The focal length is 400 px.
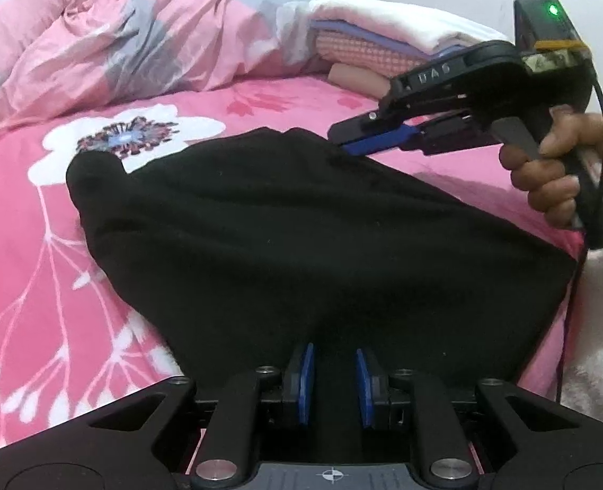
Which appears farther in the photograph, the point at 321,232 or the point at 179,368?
the point at 321,232

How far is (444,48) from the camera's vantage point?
0.472 metres

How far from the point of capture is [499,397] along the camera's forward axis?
0.079 meters

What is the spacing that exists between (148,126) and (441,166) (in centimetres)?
34.0

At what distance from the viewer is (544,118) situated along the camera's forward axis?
211 millimetres

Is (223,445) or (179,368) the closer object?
(223,445)

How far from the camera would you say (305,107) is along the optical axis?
0.530 metres

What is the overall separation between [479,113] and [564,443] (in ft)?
0.759

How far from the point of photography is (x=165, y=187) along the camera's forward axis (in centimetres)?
22.1

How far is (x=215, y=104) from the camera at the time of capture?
530mm

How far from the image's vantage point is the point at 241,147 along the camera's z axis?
0.296 metres

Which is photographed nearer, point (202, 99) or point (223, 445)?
point (223, 445)

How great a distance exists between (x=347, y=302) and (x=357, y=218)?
73mm

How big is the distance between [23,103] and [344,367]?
0.602 meters

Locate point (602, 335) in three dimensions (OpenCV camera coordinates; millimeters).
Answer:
(214, 63, 219)

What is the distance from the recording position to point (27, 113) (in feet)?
1.527

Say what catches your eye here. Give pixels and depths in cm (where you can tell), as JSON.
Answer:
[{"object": "black garment", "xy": [311, 230]}, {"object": "pink flowered bedspread", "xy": [4, 252], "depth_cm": 23.0}]

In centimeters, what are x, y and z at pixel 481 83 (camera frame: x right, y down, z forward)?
(10.6, -9.9, 20.8)
